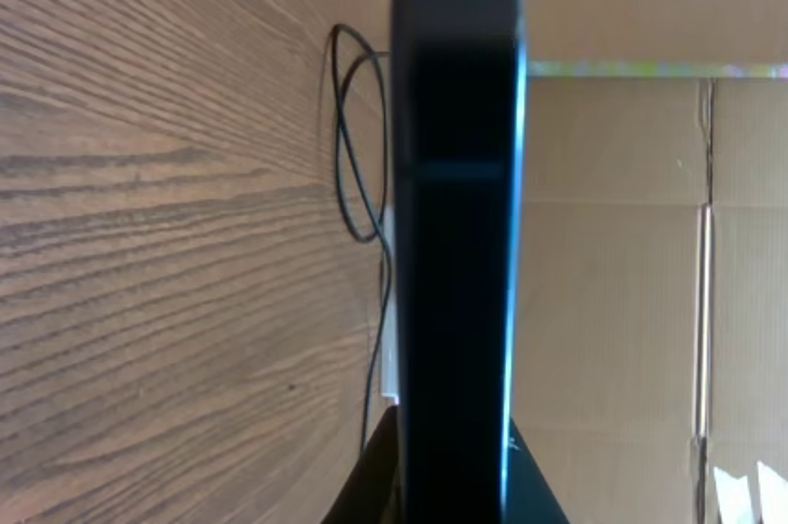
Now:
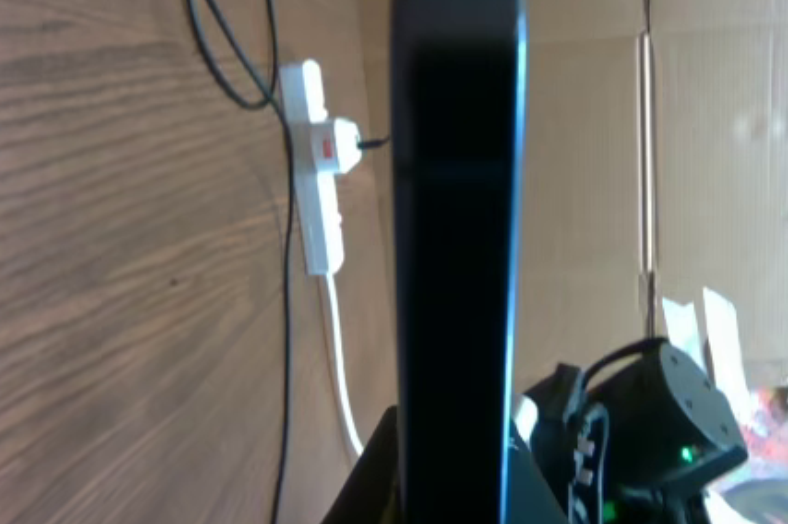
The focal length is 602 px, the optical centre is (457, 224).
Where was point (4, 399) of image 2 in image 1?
[178, 467]
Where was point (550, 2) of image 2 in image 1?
[620, 169]
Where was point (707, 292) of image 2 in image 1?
[762, 467]
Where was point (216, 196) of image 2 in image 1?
[329, 315]
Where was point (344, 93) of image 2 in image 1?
hidden
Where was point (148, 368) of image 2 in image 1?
[264, 461]
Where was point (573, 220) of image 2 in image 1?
[627, 374]
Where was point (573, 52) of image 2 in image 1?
[637, 215]
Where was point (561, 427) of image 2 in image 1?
moved
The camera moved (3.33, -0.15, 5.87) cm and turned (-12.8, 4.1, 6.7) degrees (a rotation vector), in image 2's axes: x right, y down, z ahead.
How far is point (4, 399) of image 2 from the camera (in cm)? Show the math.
Match in image 1: (178, 467)
Lens distortion: small
Corrected for the turn = (178, 467) rotated by (12.8, -4.1, -6.7) degrees = (167, 358)
Disparity in x = 167 - 4 = 163 px
Pixels from centre = 167 - 457 = -290 px
Depth = (focal length * move right - pixels from centre * move ahead) / disparity = (602 * 3.33 - (-290) * 5.87) / 163 = (2004.66 - (-1702.3)) / 163 = 3706.96 / 163 = 22.7 cm
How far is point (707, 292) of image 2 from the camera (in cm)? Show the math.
Match in image 1: (762, 467)
Lens distortion: small
Corrected for the turn = (762, 467) rotated by (12.8, -4.1, -6.7) degrees = (711, 285)
Disparity in y = 285 - 292 = -7 px, too small to triangulate
Estimated depth ≈ 100.5 cm
